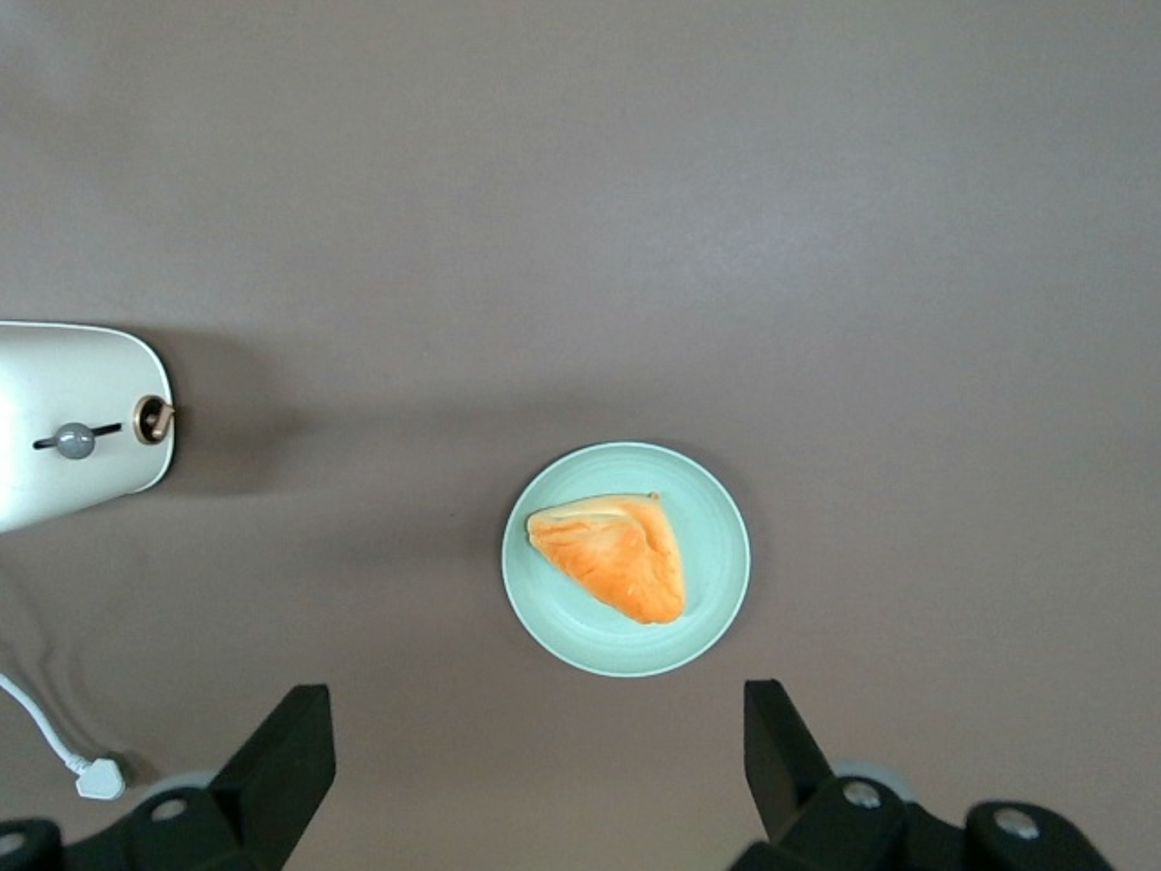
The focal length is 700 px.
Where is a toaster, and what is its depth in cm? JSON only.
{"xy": [71, 392], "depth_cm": 47.0}
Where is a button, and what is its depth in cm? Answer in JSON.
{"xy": [75, 440], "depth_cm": 45.0}
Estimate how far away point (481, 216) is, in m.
0.542
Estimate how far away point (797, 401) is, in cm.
55.3
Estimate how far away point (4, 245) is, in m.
0.567
